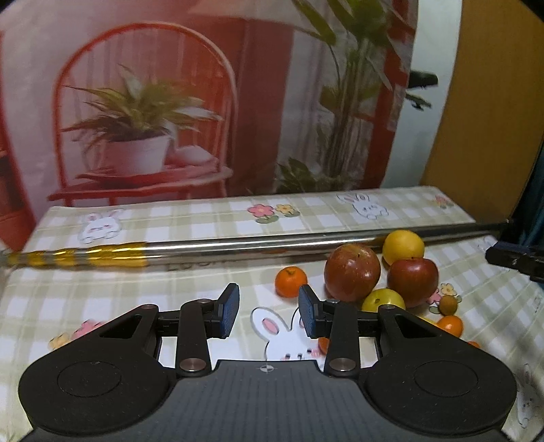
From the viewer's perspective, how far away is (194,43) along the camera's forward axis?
0.38m

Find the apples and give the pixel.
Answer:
[351,271]

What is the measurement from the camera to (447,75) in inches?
31.94

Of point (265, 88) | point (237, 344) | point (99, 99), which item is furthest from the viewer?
point (265, 88)

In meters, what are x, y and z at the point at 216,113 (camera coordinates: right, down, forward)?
(-0.110, -0.250, 0.500)

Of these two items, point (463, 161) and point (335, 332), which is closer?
point (335, 332)

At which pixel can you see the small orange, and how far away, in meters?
(290, 281), 0.263 meters

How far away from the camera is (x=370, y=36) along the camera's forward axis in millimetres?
468

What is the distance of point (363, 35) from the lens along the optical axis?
0.46 metres

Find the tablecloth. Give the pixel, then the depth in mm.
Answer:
(190,282), 276 mm

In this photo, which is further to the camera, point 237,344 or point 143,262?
point 143,262

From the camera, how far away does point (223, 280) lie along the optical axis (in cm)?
28.5

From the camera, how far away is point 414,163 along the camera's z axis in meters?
1.02

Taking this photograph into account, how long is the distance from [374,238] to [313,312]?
264mm

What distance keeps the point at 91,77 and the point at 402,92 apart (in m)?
0.80

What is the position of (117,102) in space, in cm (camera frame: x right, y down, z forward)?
(-30.3, -25.6, 40.0)

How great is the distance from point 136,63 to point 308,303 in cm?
51.5

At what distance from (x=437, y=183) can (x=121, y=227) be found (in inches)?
29.84

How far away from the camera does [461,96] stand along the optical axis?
439 millimetres

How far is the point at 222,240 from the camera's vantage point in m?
0.30
